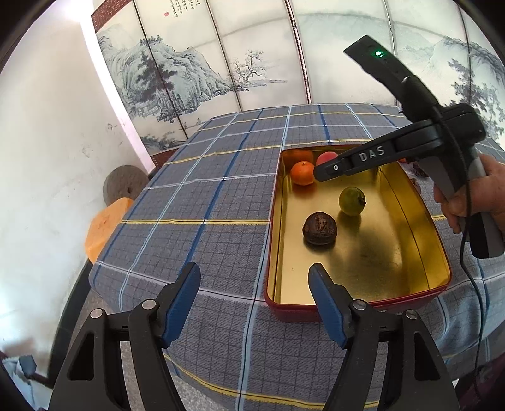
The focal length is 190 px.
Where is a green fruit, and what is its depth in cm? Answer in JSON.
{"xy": [352, 201], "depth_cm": 21.2}
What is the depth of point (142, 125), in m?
1.343
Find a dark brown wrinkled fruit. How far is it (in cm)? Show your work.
Position in the image: (319, 228)
Edge pixels: (319, 211), (319, 247)
Span in the image = 247 - 211 = 36 px
Physical span ≈ 4.0 cm
Distance = focal length * physical span / span in the image = 190 * 4.0 / 36 = 21.1 cm
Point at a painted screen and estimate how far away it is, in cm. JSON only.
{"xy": [221, 63], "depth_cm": 93.0}
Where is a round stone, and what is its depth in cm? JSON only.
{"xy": [125, 185], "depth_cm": 133.9}
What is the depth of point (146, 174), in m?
1.651
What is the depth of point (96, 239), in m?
0.628
